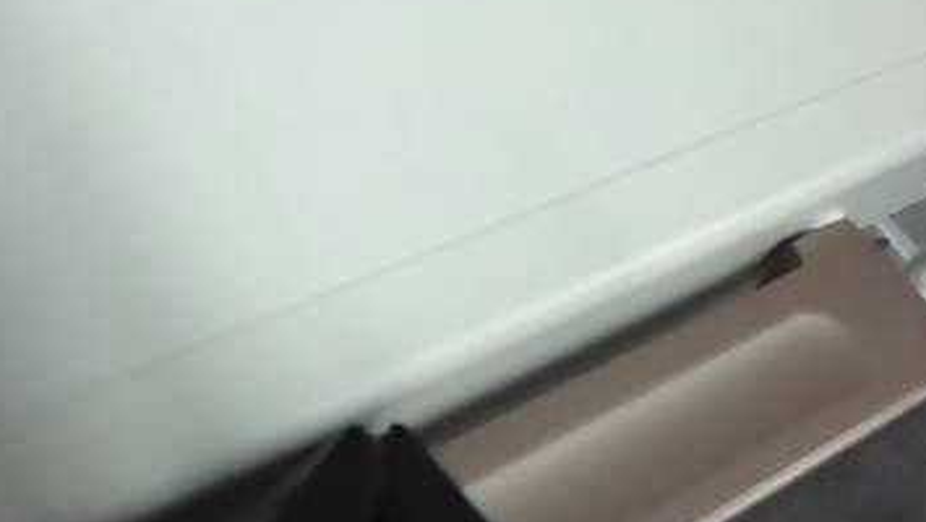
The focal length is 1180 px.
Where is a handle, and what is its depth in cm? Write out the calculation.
Location: (700, 421)
Edges: (660, 335), (761, 496)
Span in the image = √((761 - 660)² + (496 - 335)²) = 190 px
Actual span ≈ 2.2 cm
Distance from the camera = focal length × actual span / span in the image = 1180 × 2.2 / 190 = 13.7 cm
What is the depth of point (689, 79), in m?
0.158
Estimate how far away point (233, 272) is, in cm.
12.5
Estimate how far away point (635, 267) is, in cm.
13.9
